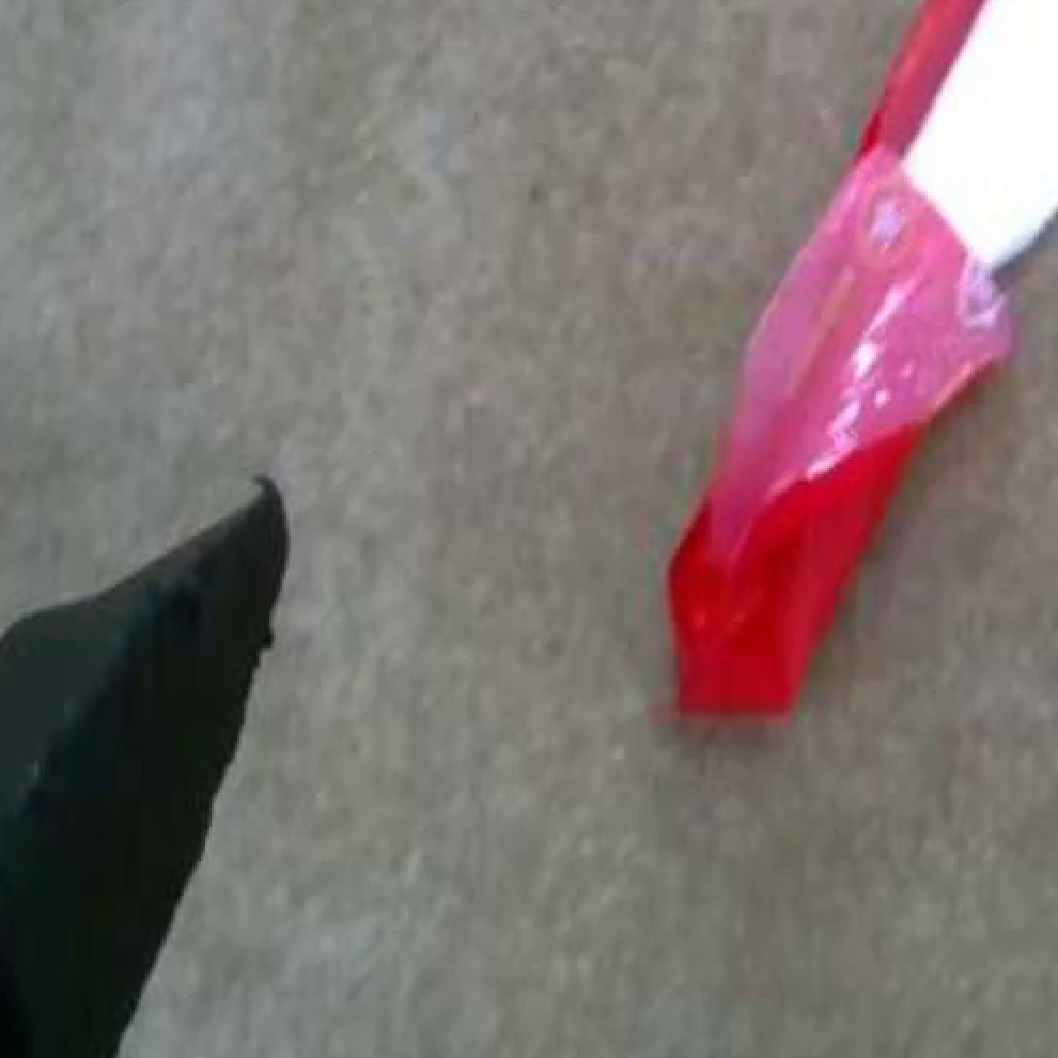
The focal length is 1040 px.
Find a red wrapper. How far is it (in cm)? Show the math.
Location: (888, 319)
Edges: (830, 206), (996, 291)
Span in pixels = √((996 − 830)² + (291 − 206)²) = 186 px
Physical span ≈ 5.3 cm
Distance from the camera = focal length × physical span ÷ span in pixels = 1040 × 5.3 ÷ 186 = 29.6 cm
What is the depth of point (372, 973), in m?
0.325
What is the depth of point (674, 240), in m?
0.343
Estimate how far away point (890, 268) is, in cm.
27.6
